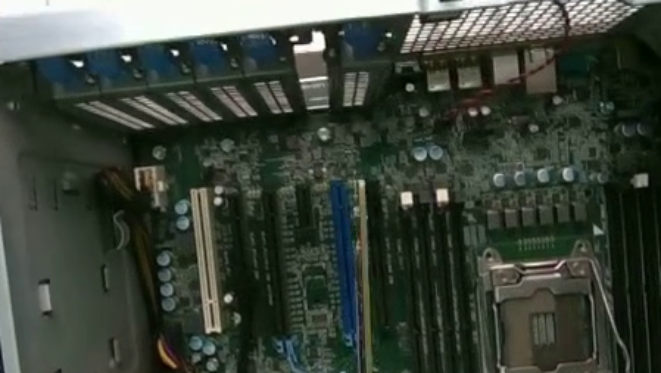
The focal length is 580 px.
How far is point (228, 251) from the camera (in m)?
0.354
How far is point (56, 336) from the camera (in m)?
0.244
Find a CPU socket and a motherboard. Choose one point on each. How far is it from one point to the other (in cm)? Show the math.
CPU socket: at (543, 329), depth ≈ 35.1 cm
Motherboard: at (418, 251), depth ≈ 35.1 cm
Gap across the image ≈ 9.0 cm
Depth gap = 35.1 − 35.1 = 0.0 cm
Total distance = √(gap across the image² + depth gap²) = √(9.0² + 0.0²) = 9.0 cm
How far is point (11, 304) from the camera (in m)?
0.211
